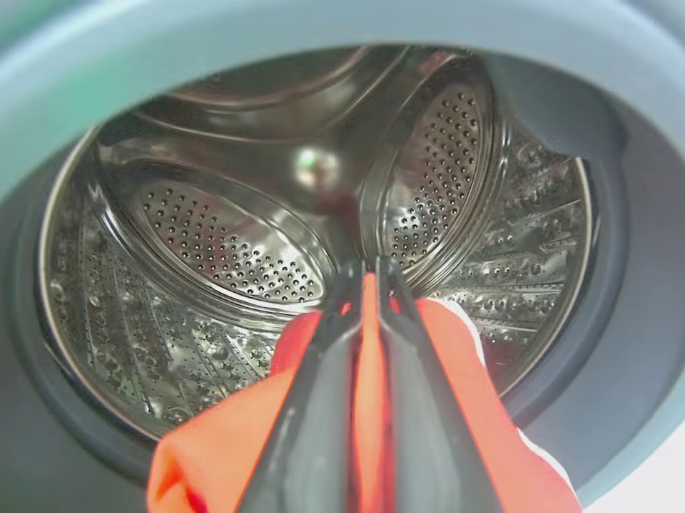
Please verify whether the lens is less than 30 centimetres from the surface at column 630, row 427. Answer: Yes
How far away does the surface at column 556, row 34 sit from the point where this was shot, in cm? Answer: ~7 centimetres
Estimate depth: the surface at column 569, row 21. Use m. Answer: ~0.07 metres
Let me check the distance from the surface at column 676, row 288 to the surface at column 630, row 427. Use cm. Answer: ~9 centimetres
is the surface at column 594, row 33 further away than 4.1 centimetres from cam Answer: Yes
